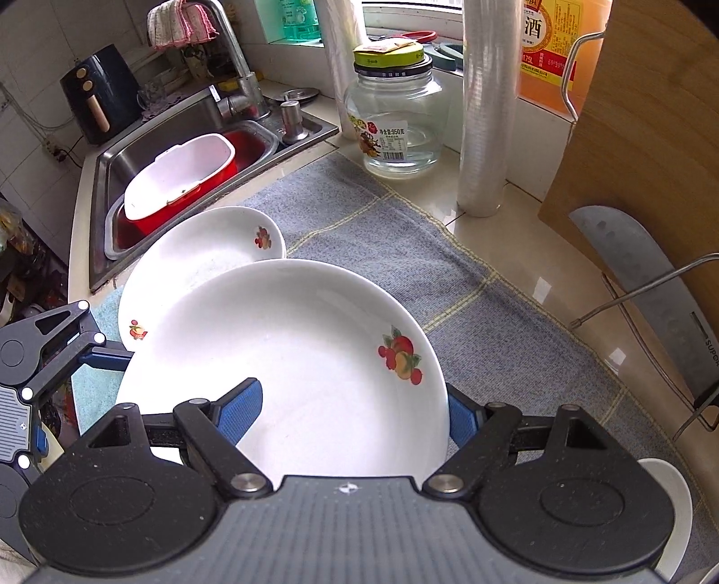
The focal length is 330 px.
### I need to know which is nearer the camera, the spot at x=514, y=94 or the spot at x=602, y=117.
The spot at x=602, y=117

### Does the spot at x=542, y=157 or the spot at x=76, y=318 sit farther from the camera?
The spot at x=542, y=157

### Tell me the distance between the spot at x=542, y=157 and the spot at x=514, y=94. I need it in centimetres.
10.2 centimeters

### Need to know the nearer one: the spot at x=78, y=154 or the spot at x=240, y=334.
The spot at x=240, y=334

